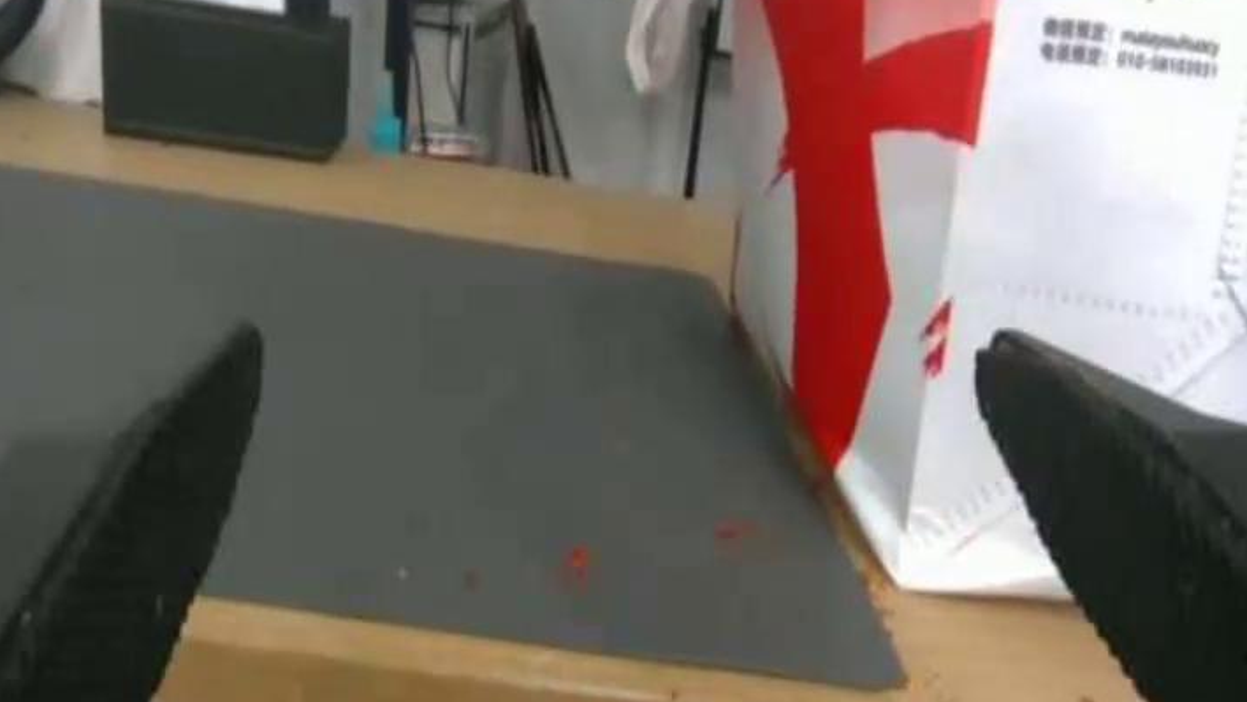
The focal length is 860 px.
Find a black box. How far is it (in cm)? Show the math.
Position in the image: (196, 71)
Edge pixels: (103, 57), (347, 89)
Apparent span = √((347 − 103)² + (89 − 57)²) = 246 px
Actual span ≈ 21.4 cm
Depth = focal length × actual span ÷ apparent span = 860 × 21.4 ÷ 246 = 74.8 cm
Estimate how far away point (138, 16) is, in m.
0.75
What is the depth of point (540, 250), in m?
0.66
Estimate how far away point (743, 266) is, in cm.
46.1
